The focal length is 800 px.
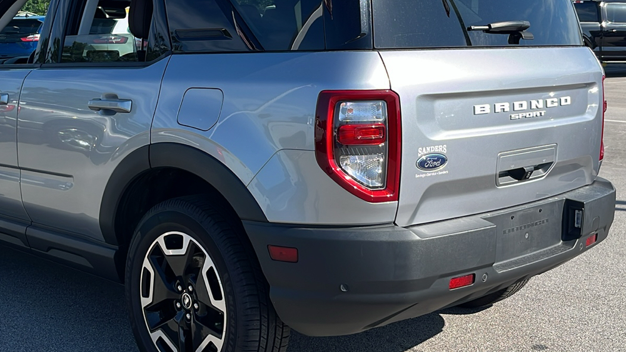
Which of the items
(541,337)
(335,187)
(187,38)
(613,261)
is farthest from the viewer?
(613,261)

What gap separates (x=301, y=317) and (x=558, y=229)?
118 centimetres

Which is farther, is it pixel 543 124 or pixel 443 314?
pixel 443 314

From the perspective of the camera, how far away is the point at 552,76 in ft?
11.0

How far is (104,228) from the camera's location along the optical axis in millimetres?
3624

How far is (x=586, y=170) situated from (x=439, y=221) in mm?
1049

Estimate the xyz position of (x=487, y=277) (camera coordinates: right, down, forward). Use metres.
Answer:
(0.65, 0.38, 3.05)

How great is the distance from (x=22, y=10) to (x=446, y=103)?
9.30 ft

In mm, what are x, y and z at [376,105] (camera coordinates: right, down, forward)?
(216, -241, 2741)

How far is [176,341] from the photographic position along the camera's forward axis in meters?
3.38

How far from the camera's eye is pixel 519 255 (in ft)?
10.5

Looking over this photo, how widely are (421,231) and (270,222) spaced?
0.53 metres

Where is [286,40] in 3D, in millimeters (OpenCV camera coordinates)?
(-100, -504, 2971)

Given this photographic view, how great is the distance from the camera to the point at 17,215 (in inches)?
164

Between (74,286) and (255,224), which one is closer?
(255,224)

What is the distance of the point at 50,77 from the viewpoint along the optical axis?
12.6 feet

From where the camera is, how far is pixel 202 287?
322 cm

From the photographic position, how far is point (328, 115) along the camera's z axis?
2720 millimetres

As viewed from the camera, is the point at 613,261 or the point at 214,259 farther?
the point at 613,261

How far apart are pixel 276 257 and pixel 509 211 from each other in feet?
3.07

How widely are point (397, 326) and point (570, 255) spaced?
1093 millimetres

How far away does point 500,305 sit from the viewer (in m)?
4.52

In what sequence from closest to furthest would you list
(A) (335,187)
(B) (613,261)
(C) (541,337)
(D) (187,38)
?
1. (A) (335,187)
2. (D) (187,38)
3. (C) (541,337)
4. (B) (613,261)
